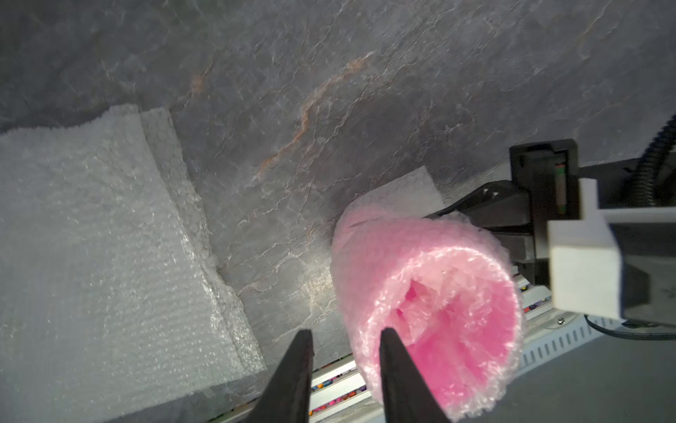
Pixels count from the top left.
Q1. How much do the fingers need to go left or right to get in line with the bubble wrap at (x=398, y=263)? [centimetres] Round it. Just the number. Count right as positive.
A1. 3

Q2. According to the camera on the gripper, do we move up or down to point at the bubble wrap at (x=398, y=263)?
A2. up

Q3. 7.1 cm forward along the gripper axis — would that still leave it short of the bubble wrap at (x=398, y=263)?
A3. No.

